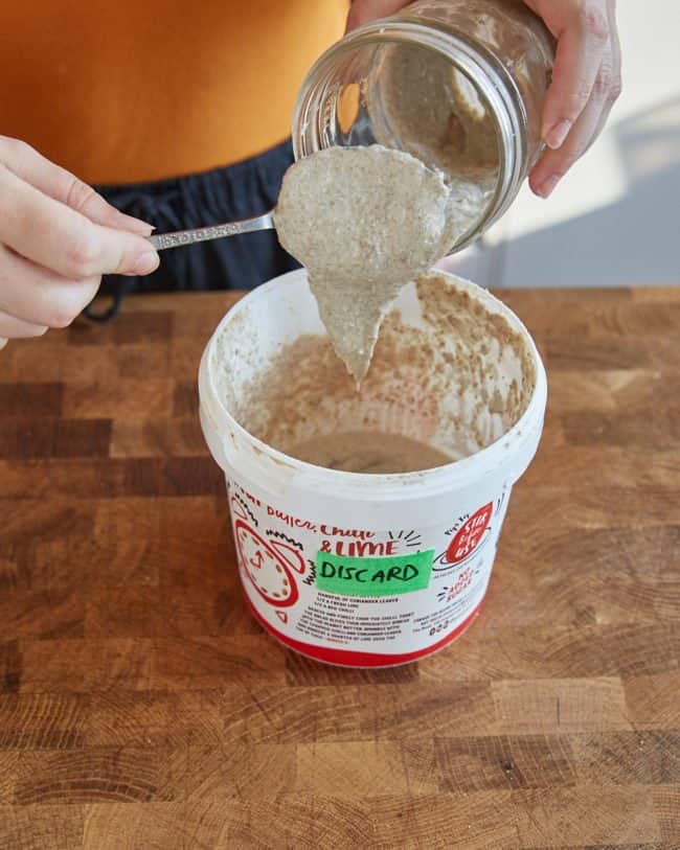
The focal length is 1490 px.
From the camera's point of view, which is nearer: the point at <250, 626> or the jar rim?
A) the jar rim
B) the point at <250, 626>
Answer:
A
Compute the depth of the point at <412, 587> in camera coordinates.
A) 0.563 m
B) 0.918 m
Answer:
A
How far does the camera sit from the sourdough starter seen at <362, 235>?
A) 0.057 m
B) 0.262 m
C) 0.122 m
D) 0.560 m
Answer:
D
which is deeper the green tape on label or the point at <560, 502>
A) the point at <560, 502>
B) the green tape on label
Answer:
A
